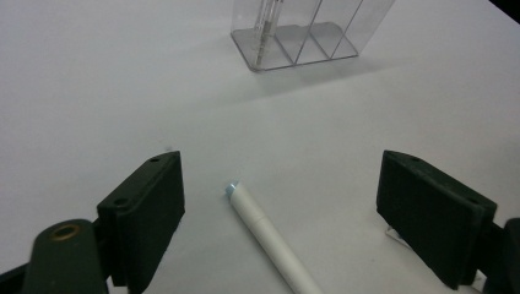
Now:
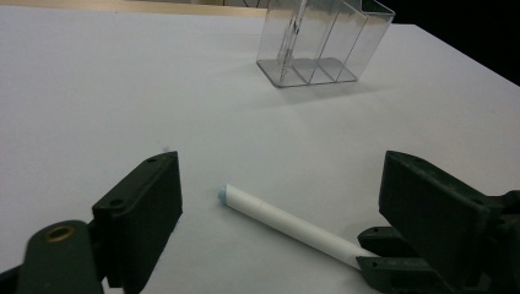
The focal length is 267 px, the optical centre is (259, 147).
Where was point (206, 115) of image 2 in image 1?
[156, 121]
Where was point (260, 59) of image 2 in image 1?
[235, 29]
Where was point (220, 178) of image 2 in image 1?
hidden
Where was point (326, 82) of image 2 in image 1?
[318, 61]
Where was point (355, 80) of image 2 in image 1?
[355, 55]
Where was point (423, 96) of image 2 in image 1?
[438, 73]
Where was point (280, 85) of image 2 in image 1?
[257, 68]
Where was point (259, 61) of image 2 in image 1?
[234, 33]
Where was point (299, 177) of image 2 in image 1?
[267, 206]
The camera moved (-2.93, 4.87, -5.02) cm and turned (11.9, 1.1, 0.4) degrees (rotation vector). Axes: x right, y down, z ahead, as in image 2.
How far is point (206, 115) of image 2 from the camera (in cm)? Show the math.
Match in image 1: (156, 121)
Lens distortion: small
With the camera's turn undone = (156, 121) rotated by (-11.9, -1.1, -0.4) degrees = (150, 177)
Shift in y = 177 - 115 = 62 px
Pixels from centre = 177 - 147 = 30 px
Depth = (focal length × move down - pixels from centre × move ahead) / shift = (267 × 4.87 - 30 × (-5.02)) / 62 = (1300.29 - (-150.6)) / 62 = 1450.89 / 62 = 23.4 cm
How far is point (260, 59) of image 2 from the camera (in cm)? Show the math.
Match in image 1: (235, 29)
Lens distortion: small
With the camera's turn undone = (235, 29) rotated by (-11.9, -1.1, -0.4) degrees = (231, 91)
Shift in y = 91 - 59 = 32 px
Pixels from centre = 91 - 147 = -56 px
Depth = (focal length × move down - pixels from centre × move ahead) / shift = (267 × 4.87 - (-56) × (-5.02)) / 32 = (1300.29 - 281.12) / 32 = 1019.17 / 32 = 31.8 cm
